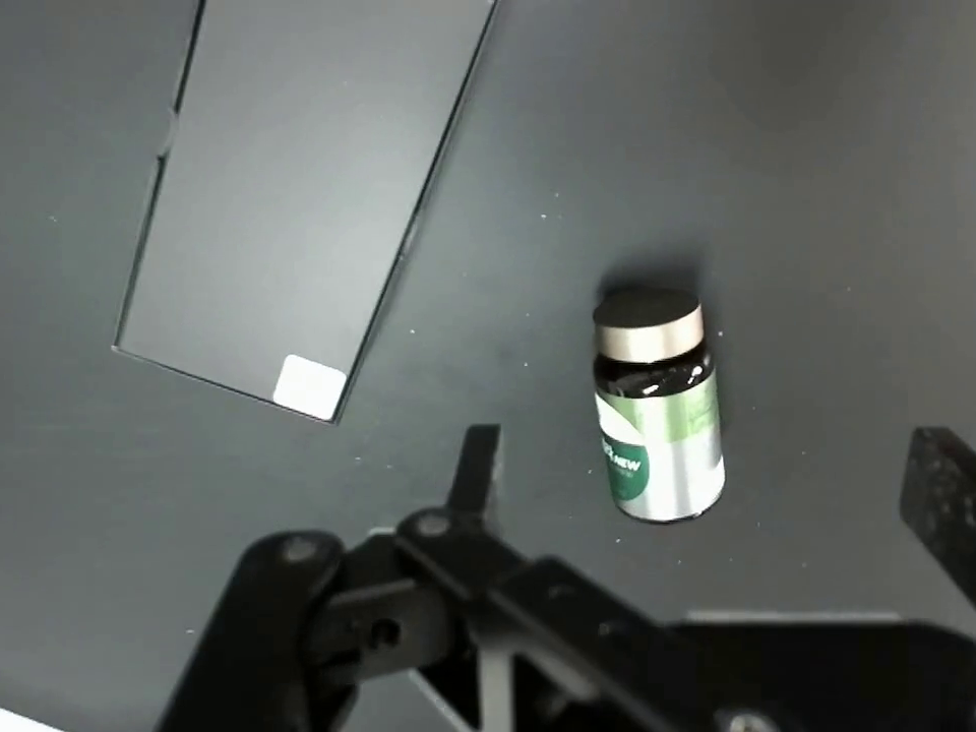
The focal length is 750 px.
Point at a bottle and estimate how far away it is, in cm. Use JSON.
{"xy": [665, 438], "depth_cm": 38.6}
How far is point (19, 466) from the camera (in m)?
0.429
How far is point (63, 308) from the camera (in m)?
0.393
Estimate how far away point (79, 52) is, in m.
0.345
